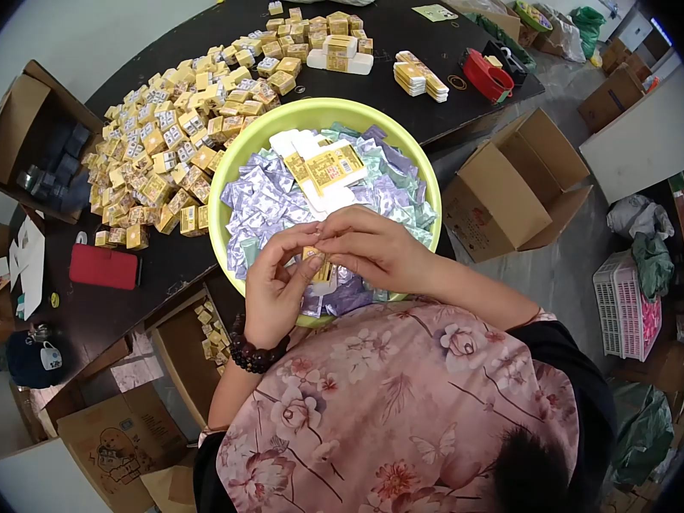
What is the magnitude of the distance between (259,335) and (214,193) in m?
0.232

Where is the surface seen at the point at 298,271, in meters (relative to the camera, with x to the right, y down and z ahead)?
(-0.045, 0.016, 0.270)

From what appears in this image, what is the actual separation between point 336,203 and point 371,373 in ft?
0.773

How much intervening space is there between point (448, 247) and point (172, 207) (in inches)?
23.66

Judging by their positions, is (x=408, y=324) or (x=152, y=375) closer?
(x=408, y=324)

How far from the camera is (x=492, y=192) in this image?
28.94 inches

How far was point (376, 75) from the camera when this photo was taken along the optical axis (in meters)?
0.526

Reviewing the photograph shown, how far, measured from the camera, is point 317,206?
14.46 inches

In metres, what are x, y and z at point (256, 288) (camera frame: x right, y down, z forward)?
(-0.086, 0.032, 0.251)

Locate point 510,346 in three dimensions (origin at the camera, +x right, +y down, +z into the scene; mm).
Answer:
(163, 85, 203)

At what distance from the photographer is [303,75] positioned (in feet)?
1.793

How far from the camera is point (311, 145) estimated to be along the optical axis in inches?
14.76

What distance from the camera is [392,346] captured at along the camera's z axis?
0.769 feet

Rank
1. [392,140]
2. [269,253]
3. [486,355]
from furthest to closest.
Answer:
[392,140]
[269,253]
[486,355]

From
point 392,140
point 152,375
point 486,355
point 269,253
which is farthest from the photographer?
point 152,375

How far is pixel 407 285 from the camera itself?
25.2 cm

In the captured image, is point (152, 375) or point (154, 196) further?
point (152, 375)

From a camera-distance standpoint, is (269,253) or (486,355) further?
(269,253)

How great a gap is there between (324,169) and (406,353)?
0.273 m

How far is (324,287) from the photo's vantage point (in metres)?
0.359

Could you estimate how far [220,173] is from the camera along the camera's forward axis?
355 millimetres

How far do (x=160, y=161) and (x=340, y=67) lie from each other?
46.2 centimetres

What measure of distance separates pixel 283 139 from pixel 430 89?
1.210 feet
